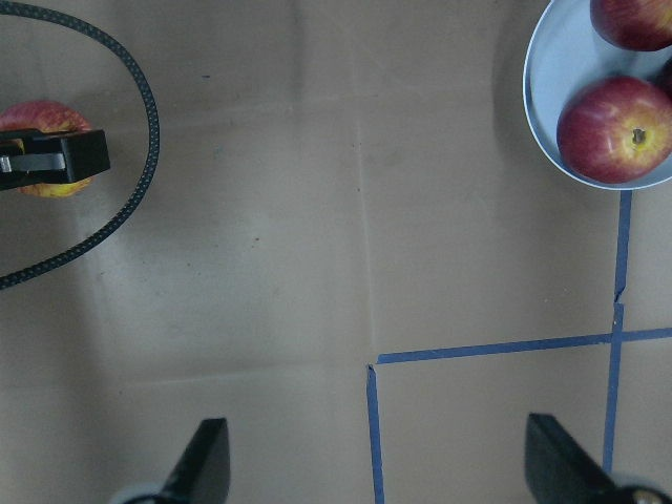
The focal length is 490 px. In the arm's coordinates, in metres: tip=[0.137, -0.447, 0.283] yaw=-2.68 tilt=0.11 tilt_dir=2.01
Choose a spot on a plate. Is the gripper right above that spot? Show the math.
Plate: at (568, 57)
Going straight down, the gripper lands at: (353, 252)
Offset right in the picture ≈ 0.176 m
Offset up in the picture ≈ 0.163 m
Picture right, in the arm's axes = (cos(yaw), sin(yaw)) = (cos(-2.68), sin(-2.68)) = (-0.895, -0.445)
Picture up, in the arm's axes = (-sin(yaw), cos(yaw)) = (0.445, -0.895)
Move = offset right * picture right + offset up * picture up = 0.176 * (-0.895, -0.445) + 0.163 * (0.445, -0.895) = (-0.085, -0.224) m
New position = tip + move = (0.137, -0.447) + (-0.085, -0.224) = (0.052, -0.671) m
Distance to move = sqrt((-0.085)^2 + (-0.224)^2) = 0.240 m
Lined up (within 0.02 m)? 0.240 >= 0.02, so no
